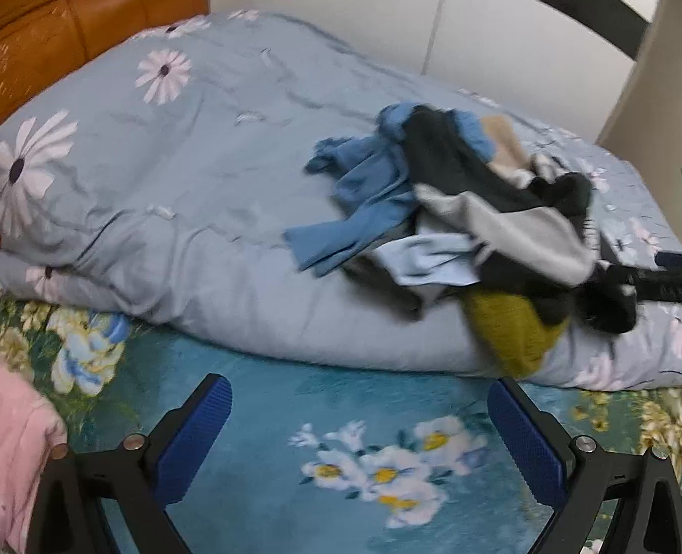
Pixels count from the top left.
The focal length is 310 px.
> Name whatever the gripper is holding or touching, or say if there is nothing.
Nothing; the jaws are open and empty
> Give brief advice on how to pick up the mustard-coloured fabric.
Pinch a loose fold and lift slowly
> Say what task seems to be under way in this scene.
Sorting or picking up clothes
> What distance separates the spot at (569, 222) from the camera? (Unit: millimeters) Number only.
314
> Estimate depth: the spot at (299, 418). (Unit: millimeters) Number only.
332
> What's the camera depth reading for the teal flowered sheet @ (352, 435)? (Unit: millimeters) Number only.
328
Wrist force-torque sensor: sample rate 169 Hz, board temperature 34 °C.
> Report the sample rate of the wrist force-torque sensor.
The wrist force-torque sensor's sample rate is 169 Hz.
